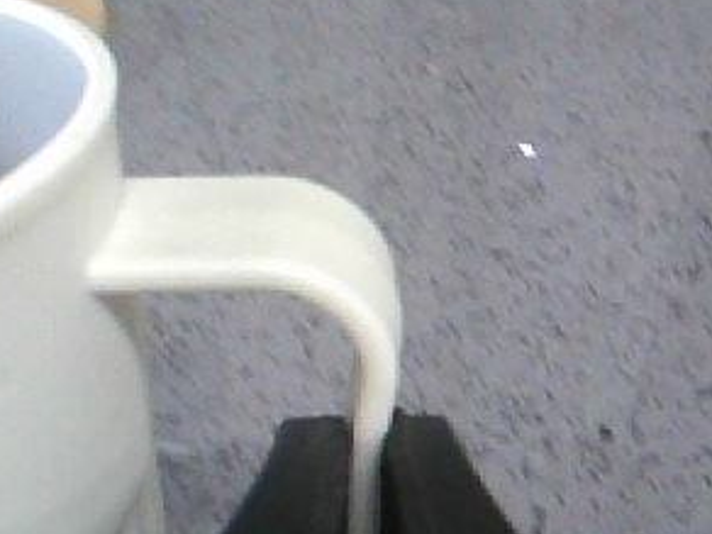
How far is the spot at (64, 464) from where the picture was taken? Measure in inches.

3.7 in

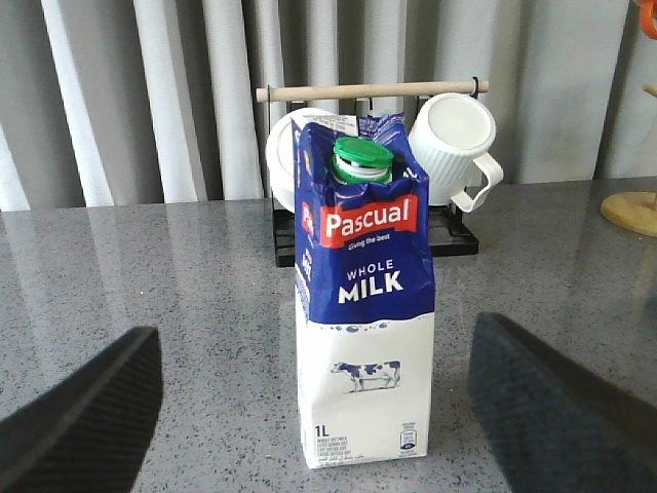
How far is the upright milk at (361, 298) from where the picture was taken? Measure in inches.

10.0 in

